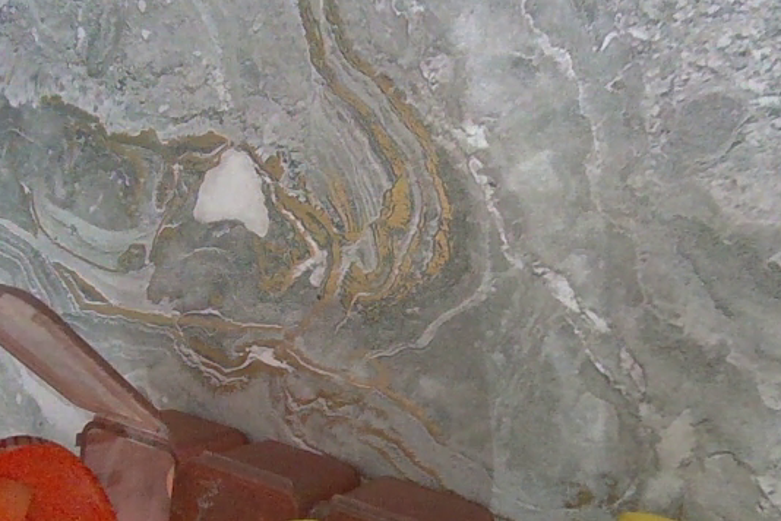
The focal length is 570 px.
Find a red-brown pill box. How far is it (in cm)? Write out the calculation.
Pixel: (236, 492)
Opposite edges: (172, 509), (336, 461)
Size in pixels = √((336 - 172)² + (509 - 461)²) = 171 px
Actual size ≈ 3.1 cm
Distance from the camera = focal length · actual size / size in pixels = 570 · 3.1 / 171 = 10.3 cm
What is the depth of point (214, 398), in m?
0.131
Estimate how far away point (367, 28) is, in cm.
11.5
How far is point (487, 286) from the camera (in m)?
0.107
